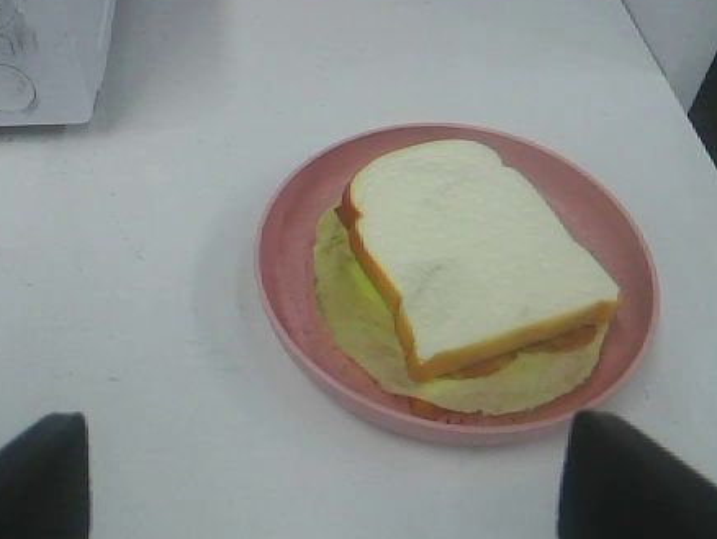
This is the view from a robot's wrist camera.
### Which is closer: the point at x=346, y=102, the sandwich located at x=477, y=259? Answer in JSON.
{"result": "sandwich located at x=477, y=259"}

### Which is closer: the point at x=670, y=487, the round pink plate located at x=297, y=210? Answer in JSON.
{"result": "point at x=670, y=487"}

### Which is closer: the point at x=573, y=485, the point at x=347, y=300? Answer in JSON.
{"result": "point at x=573, y=485"}

